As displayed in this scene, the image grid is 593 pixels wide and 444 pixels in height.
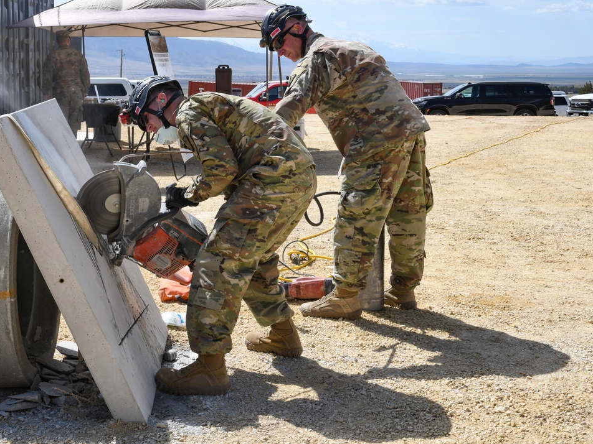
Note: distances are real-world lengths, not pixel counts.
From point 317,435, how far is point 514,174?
30.0 ft

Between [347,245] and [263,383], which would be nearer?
[263,383]

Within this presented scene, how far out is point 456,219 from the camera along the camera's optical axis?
8.17 m

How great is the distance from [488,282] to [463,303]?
27.1 inches

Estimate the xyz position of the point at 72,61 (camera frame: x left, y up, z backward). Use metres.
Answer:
(4.72, 3.39, -13.46)

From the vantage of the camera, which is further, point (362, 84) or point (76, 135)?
point (76, 135)

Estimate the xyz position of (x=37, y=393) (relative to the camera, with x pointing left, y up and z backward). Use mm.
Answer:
(1339, -891, -3308)

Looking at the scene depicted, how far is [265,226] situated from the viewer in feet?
11.1

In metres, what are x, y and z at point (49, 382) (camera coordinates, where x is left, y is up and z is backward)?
(1.34, -0.87, -3.48)

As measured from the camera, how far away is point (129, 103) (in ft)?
11.8

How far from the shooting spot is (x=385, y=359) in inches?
163

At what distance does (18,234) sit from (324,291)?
254 cm

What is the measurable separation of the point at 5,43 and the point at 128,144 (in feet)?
12.3

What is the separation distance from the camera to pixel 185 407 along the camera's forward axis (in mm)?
3331

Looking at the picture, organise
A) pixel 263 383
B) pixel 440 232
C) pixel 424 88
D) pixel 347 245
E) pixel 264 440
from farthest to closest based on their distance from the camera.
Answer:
pixel 424 88 → pixel 440 232 → pixel 347 245 → pixel 263 383 → pixel 264 440

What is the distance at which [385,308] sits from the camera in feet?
16.7

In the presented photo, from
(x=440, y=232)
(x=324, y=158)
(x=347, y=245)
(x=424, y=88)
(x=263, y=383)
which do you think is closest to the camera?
(x=263, y=383)

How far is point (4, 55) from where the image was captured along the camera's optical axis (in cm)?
1209

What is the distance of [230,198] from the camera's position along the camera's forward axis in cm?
341

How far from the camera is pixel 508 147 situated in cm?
1375

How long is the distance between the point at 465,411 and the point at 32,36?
13.0 meters

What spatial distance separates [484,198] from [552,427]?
21.3ft
